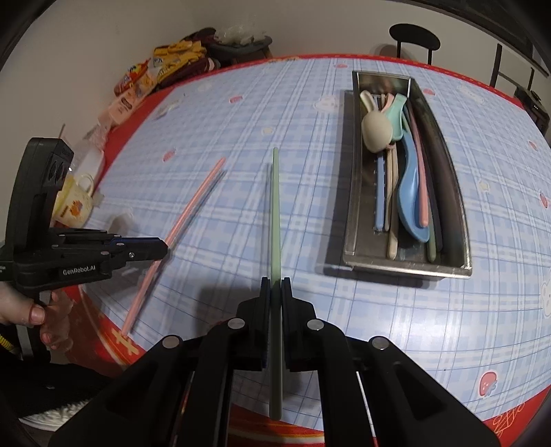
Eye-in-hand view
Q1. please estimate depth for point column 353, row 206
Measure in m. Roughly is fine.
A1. about 0.14 m

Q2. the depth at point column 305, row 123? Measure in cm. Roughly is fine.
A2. about 25 cm

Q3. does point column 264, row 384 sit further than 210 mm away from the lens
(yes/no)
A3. no

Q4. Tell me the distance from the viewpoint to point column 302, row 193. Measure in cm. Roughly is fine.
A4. about 20 cm

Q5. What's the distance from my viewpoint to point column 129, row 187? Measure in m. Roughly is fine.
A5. about 0.31 m

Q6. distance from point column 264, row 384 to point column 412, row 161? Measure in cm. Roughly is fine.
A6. about 24 cm

